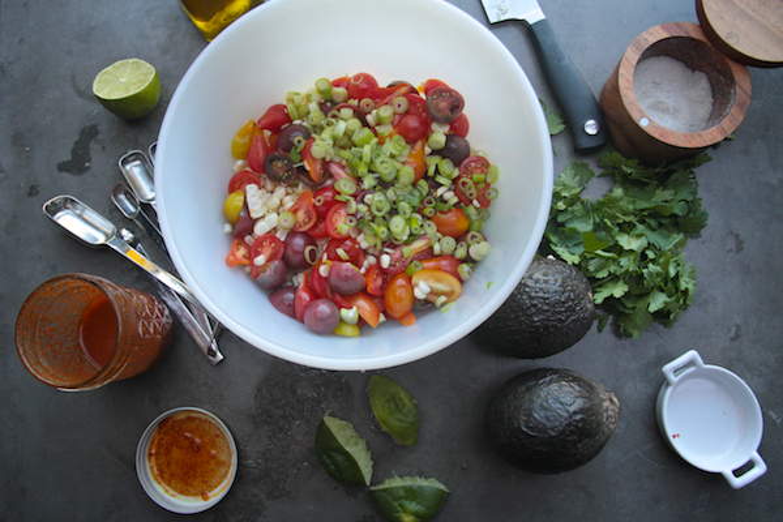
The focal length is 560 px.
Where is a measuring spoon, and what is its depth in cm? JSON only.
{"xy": [107, 238], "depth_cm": 42.6}
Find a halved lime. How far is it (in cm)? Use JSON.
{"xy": [394, 410], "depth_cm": 41.5}
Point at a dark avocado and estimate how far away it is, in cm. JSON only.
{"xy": [550, 420], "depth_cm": 37.4}
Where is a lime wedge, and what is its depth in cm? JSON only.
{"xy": [343, 452], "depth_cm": 40.2}
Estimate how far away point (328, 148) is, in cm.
34.7
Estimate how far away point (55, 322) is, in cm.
39.0
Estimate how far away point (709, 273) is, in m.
0.452
